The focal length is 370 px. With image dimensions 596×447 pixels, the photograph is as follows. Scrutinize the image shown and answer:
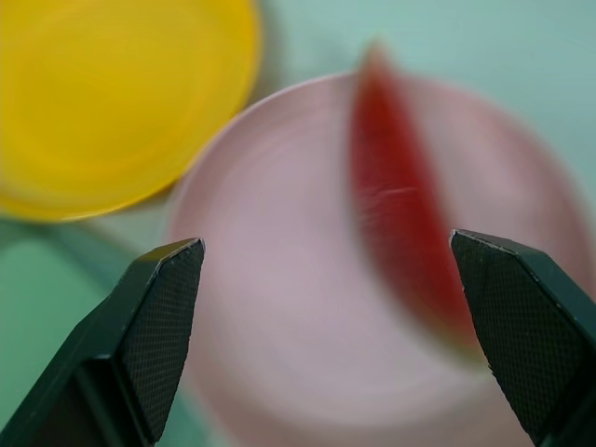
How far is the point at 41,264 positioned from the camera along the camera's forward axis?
19.9cm

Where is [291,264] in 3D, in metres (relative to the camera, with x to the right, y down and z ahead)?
(-0.001, 0.021, 0.186)

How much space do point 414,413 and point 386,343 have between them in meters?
0.031

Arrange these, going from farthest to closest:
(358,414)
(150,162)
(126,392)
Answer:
(150,162) → (358,414) → (126,392)

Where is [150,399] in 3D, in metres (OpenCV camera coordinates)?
(-0.026, 0.033, 0.067)

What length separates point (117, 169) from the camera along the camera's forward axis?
211mm

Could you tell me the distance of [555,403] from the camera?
2.52 inches

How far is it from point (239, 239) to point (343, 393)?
87mm

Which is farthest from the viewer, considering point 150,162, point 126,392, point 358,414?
point 150,162

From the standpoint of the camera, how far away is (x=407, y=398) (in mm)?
163

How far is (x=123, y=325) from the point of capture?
0.201ft

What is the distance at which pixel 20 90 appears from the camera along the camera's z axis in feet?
0.758

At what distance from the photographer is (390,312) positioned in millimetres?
176

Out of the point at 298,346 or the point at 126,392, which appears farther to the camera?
the point at 298,346

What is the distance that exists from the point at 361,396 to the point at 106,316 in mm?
134

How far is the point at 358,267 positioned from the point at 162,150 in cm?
12.9

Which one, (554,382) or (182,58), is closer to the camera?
(554,382)

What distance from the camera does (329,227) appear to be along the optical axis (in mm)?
190

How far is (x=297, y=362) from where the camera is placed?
0.171 meters

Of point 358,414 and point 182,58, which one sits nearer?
point 358,414

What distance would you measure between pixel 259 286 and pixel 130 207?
8.5 cm

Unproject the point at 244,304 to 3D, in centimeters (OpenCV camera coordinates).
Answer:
(-2.3, 3.9, 17.7)

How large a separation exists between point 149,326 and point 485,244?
0.075 meters
